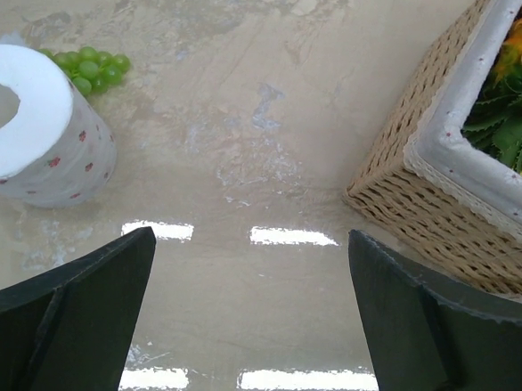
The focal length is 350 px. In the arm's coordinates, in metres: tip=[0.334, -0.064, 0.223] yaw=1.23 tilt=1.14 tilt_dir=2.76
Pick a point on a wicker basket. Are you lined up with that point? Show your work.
Wicker basket: pixel (452, 237)
Where the gripper would land if it went straight down: (239, 265)
Error right in the image: about 0.185 m
Error up in the image: about 0.020 m
Image right, in the arm's axes = (cos(yaw), sin(yaw)) = (cos(1.23), sin(1.23)) = (0.334, 0.942)
Image up, in the arm's axes = (-sin(yaw), cos(yaw)) = (-0.942, 0.334)
Move = error right * image right + error up * image up = 0.185 * (0.334, 0.942) + 0.020 * (-0.942, 0.334) = (0.043, 0.181) m
New position = tip + move = (0.334, -0.064) + (0.043, 0.181) = (0.377, 0.117) m
Length of the move = sqrt(0.043^2 + 0.181^2) = 0.186 m
Lined up (within 0.02 m)? 0.186 >= 0.02, so no
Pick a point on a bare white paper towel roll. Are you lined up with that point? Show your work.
Bare white paper towel roll: pixel (51, 157)
Where the gripper would land if it went straight down: (239, 265)
Error right in the image: about -0.142 m
Error up in the image: about 0.071 m
Image right, in the arm's axes = (cos(yaw), sin(yaw)) = (cos(1.23), sin(1.23)) = (0.334, 0.942)
Image up, in the arm's axes = (-sin(yaw), cos(yaw)) = (-0.942, 0.334)
Move = error right * image right + error up * image up = -0.142 * (0.334, 0.942) + 0.071 * (-0.942, 0.334) = (-0.114, -0.110) m
New position = tip + move = (0.334, -0.064) + (-0.114, -0.110) = (0.220, -0.174) m
Length of the move = sqrt((-0.114)^2 + (-0.110)^2) = 0.158 m
Lined up (within 0.02 m)? 0.158 >= 0.02, so no
